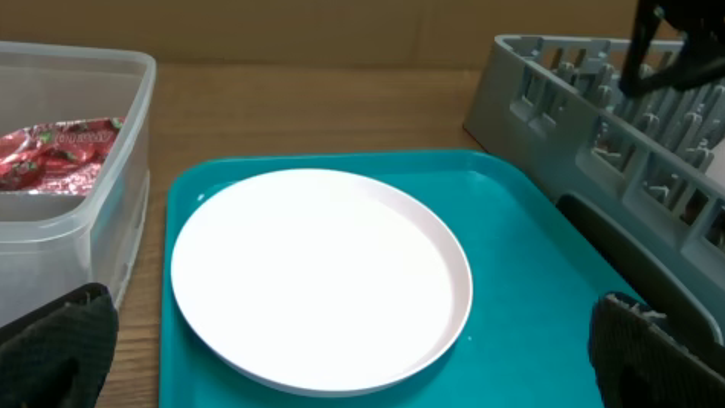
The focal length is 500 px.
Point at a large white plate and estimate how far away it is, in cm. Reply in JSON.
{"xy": [321, 280], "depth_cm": 32.0}
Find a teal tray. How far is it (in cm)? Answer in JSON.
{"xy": [515, 364], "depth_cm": 29.0}
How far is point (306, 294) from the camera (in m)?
0.309
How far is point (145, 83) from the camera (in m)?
0.306
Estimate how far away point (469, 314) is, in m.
0.319
